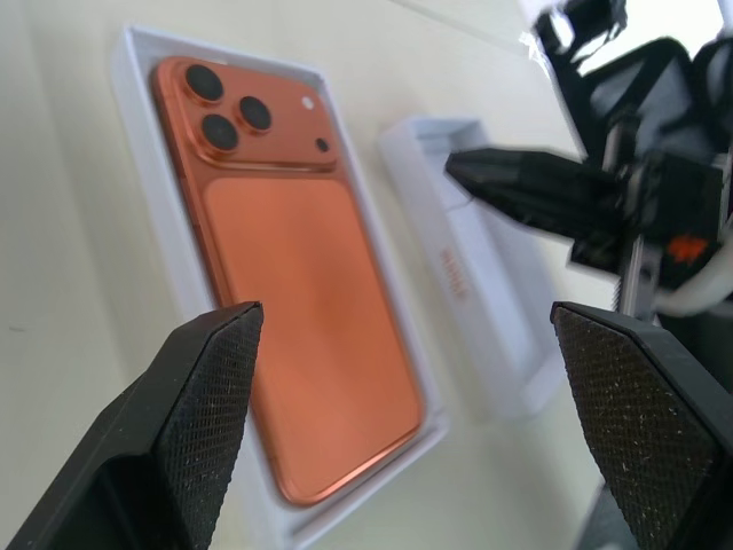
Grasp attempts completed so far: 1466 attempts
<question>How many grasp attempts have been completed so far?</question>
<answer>1466 grasp attempts have been completed so far.</answer>
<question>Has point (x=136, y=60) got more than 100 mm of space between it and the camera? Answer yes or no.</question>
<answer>Yes</answer>
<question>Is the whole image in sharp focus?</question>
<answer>No, the image is soft overall, and parts such as the dark object at the upper right are quite blurry.</answer>
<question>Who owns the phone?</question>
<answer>I can't tell who owns it from the photo.</answer>
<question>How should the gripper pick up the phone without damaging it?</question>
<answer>Grip it gently by its side edges with even pressure, keeping the jaws off the camera lenses.</answer>
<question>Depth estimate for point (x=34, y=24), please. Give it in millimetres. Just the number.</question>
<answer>156</answer>
